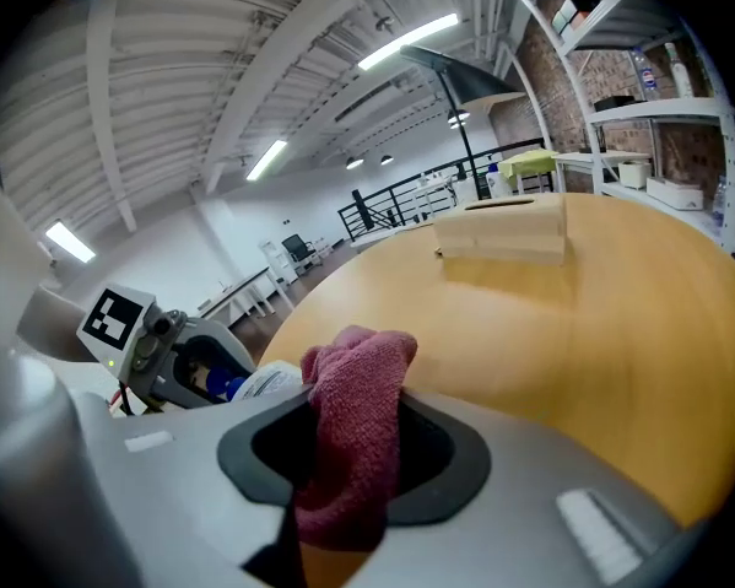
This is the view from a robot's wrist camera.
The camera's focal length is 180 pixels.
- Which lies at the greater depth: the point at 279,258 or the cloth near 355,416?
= point at 279,258
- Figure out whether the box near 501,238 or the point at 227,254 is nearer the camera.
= box near 501,238
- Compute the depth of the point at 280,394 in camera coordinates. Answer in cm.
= 8.2
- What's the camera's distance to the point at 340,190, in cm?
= 504.5
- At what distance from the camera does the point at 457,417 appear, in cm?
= 6.3
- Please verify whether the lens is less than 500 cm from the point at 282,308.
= yes
